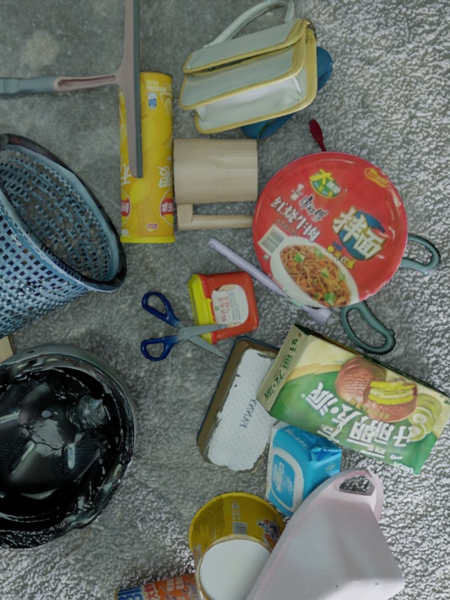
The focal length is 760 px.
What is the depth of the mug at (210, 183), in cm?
98.0
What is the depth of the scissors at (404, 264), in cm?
101.6
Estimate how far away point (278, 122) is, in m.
0.931
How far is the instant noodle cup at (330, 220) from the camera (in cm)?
96.7
